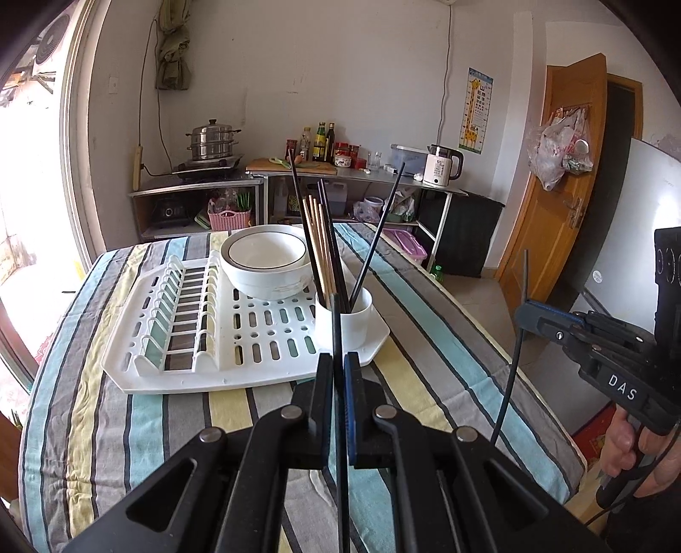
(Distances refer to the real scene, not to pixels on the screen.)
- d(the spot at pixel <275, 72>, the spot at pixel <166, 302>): 153.1cm
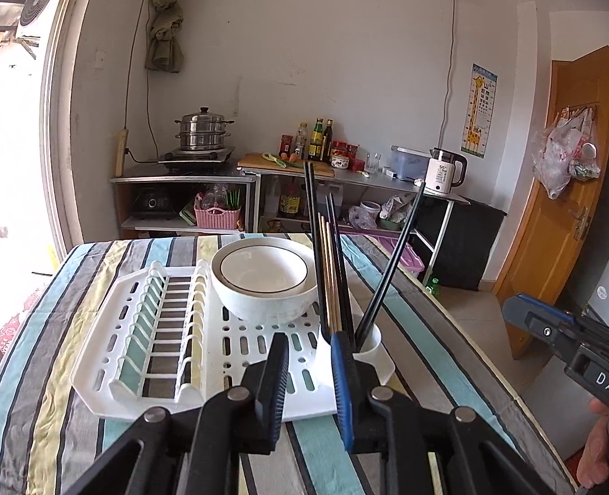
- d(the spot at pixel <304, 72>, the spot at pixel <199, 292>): 146.5cm
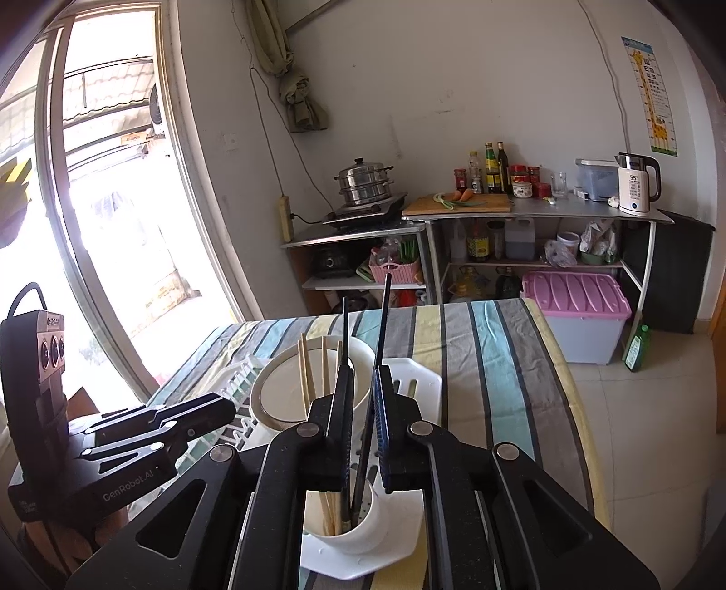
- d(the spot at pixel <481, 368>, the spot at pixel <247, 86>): 154.9cm
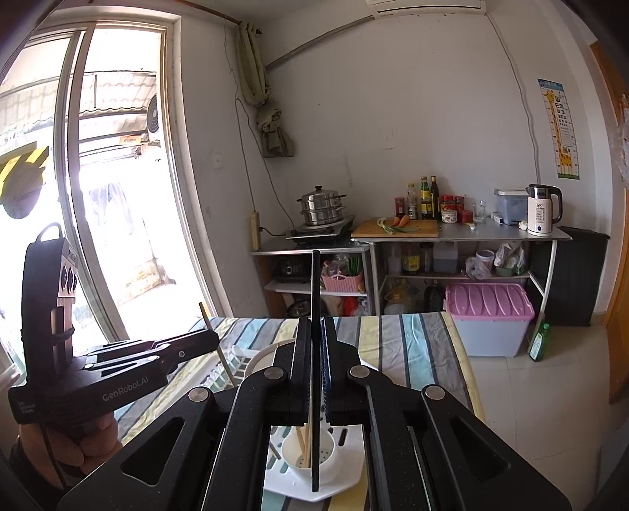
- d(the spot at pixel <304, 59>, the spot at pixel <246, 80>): 45.4cm
